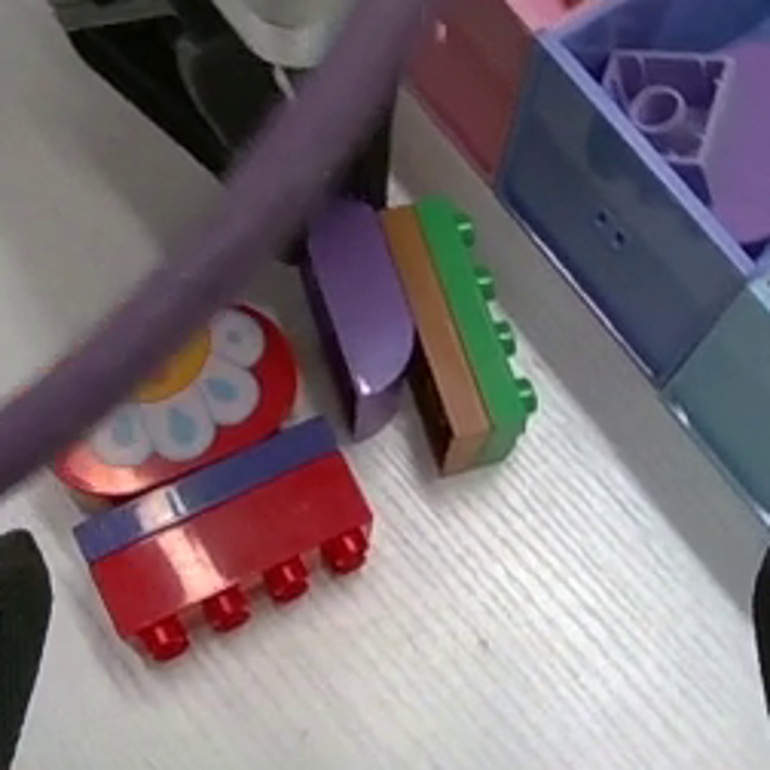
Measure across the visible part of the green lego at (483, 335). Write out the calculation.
Real size ≈ 6.4 cm
Edges: (450, 204), (512, 446)
Apparent size = √((512 - 450)² + (446 - 204)²) = 250 px
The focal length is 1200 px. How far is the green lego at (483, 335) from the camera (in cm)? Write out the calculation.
Depth = focal length × real size / apparent size = 1200 × 6.4 / 250 = 30.7 cm
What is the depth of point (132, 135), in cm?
33.7
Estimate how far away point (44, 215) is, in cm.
32.7
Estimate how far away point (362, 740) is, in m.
0.294
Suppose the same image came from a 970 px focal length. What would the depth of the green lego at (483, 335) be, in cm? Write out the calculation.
Depth = focal length × real size / apparent size = 970 × 6.4 / 250 = 24.8 cm
